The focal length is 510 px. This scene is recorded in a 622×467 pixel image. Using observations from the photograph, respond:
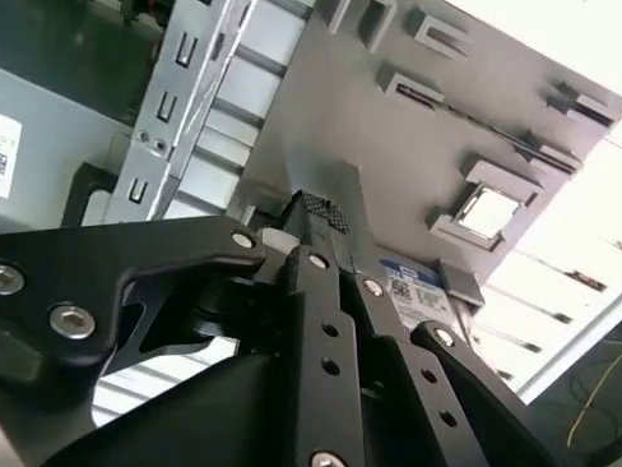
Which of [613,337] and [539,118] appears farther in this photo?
[613,337]

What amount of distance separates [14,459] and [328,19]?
310 mm

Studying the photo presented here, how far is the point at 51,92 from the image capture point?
19.2cm

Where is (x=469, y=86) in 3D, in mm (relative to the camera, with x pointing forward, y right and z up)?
(342, 104, 97)

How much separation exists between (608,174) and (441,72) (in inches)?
6.15

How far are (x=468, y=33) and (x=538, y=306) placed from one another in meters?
0.249

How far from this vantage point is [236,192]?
0.383 m

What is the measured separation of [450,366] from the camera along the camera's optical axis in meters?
0.115

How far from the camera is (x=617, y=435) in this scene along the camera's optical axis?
1773 mm

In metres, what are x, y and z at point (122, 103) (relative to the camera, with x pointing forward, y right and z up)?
(0.212, -0.080, 0.055)

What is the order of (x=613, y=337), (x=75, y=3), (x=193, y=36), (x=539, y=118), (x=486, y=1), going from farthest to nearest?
(x=613, y=337), (x=539, y=118), (x=486, y=1), (x=75, y=3), (x=193, y=36)

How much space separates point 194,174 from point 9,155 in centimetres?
18.1

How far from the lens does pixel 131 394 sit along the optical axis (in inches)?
19.79

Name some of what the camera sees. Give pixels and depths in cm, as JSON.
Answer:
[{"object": "disk", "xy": [416, 292], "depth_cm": 36.8}]

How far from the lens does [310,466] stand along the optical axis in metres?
0.065

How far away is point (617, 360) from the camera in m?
1.498

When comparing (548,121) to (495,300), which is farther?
(495,300)

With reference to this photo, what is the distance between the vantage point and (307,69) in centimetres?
33.7
